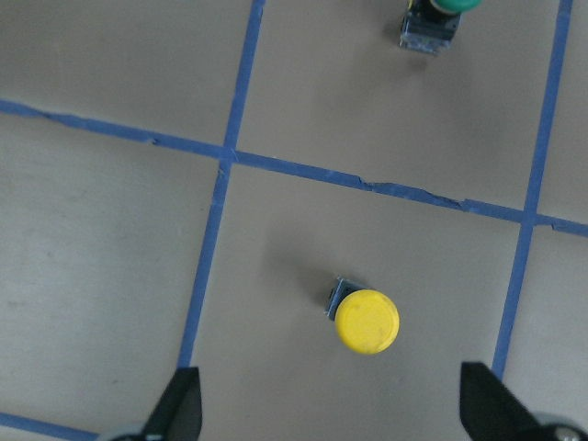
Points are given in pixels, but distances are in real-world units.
the spot at pixel x=548, y=163 to the spot at pixel x=130, y=308 straight line: 34 centimetres.
camera range to the spot at pixel x=14, y=16: 33 centimetres.
the spot at pixel x=396, y=414 to the spot at pixel x=398, y=118 dist: 23 centimetres.
viewer distance to the spot at pixel x=396, y=414: 33 centimetres.
the spot at pixel x=401, y=152 camera range: 33 centimetres.
